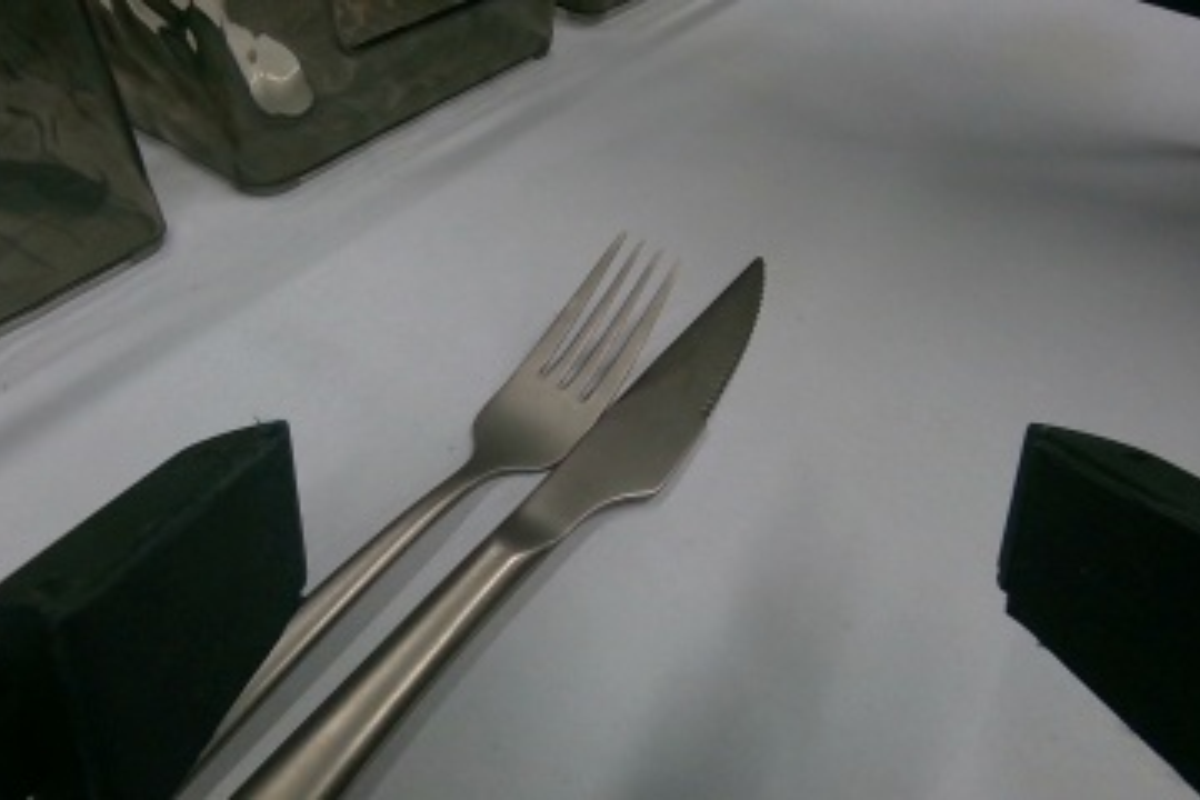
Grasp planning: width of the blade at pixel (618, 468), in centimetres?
about 1.9 centimetres
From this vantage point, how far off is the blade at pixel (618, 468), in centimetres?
about 15.7 centimetres
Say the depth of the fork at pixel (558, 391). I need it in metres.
about 0.172 metres
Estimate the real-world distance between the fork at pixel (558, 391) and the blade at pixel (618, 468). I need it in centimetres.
about 2.6 centimetres
